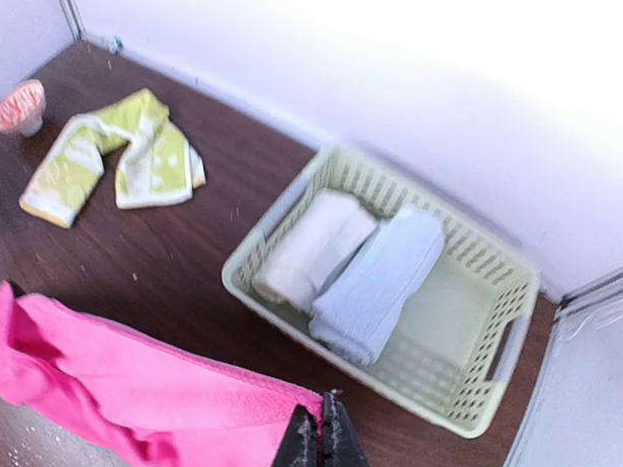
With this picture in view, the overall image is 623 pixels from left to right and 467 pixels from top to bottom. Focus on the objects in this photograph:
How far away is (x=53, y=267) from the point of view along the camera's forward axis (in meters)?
0.36

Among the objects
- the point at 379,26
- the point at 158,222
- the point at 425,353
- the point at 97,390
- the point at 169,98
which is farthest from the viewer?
the point at 169,98

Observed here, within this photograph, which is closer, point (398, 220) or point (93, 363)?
point (93, 363)

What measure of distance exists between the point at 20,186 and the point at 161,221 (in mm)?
282

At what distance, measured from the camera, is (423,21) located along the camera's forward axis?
0.29 metres

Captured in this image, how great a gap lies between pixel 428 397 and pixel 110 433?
34.8cm

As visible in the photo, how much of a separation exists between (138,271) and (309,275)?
0.21 meters

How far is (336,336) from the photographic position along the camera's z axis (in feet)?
1.03

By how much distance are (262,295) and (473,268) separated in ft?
0.85

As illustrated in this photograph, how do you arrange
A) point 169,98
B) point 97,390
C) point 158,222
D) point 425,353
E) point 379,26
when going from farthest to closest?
1. point 169,98
2. point 158,222
3. point 425,353
4. point 379,26
5. point 97,390

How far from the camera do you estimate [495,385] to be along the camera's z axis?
28.1 centimetres

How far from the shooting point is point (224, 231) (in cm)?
41.3

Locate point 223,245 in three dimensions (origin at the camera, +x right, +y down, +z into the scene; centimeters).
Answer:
(-10.7, 1.4, 40.5)

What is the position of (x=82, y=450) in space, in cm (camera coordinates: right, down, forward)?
(-26.1, 24.6, 27.5)

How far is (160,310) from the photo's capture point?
362mm

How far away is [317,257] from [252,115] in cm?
27.4

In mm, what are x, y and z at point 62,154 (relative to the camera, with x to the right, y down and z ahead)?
(-394, -125, 433)

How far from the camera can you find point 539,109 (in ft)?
0.92

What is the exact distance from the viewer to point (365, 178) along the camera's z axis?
39.6cm

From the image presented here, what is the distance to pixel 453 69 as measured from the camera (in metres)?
0.31

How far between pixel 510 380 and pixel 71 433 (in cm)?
54.0

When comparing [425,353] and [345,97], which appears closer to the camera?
[425,353]
